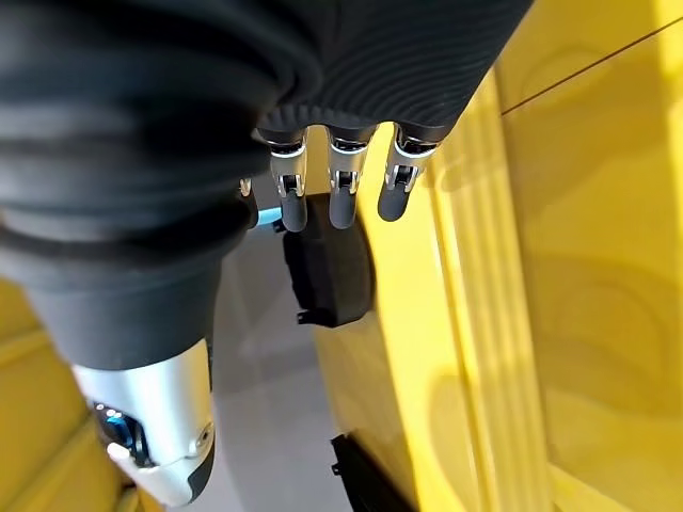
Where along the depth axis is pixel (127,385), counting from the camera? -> 73 millimeters
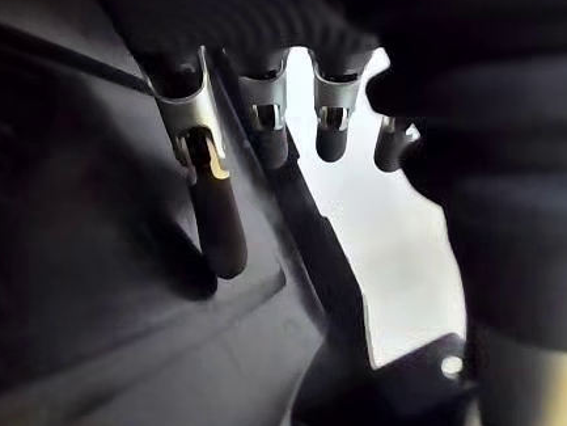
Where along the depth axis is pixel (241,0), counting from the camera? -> 77 millimeters
